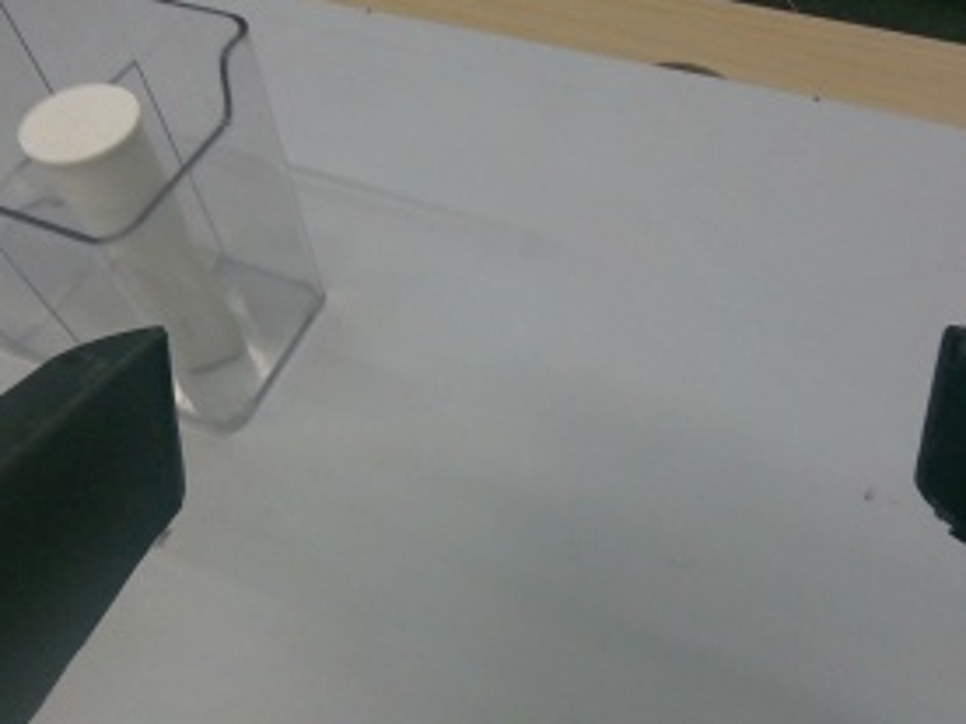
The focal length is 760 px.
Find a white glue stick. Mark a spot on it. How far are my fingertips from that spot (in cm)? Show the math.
Where the fingertips would meet: at (535, 347), depth ~ 11.2 cm
White glue stick: at (82, 138), depth ~ 16.9 cm
Ahead = object depth - fingertip depth = 16.9 - 11.2 = 5.7 cm
Right of the fingertips ~ -9.6 cm
Down from the fingertips ~ -4.3 cm
Distance = sqrt(ahead**2 + right**2 + down**2) = sqrt(5.7**2 + (-9.6)**2 + (-4.3)**2) = 12.0 cm
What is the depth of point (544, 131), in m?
0.296
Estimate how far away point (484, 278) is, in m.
0.254
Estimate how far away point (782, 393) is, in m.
0.224
